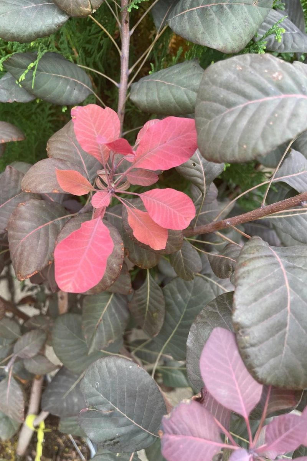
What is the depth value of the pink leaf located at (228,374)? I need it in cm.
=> 25.4 cm
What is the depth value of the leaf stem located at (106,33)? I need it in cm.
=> 38.2 cm
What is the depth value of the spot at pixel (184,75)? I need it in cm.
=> 33.4 cm
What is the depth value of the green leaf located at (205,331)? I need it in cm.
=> 30.5 cm
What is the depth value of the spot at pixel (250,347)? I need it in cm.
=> 24.6 cm
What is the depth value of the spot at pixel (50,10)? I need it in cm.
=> 31.5 cm
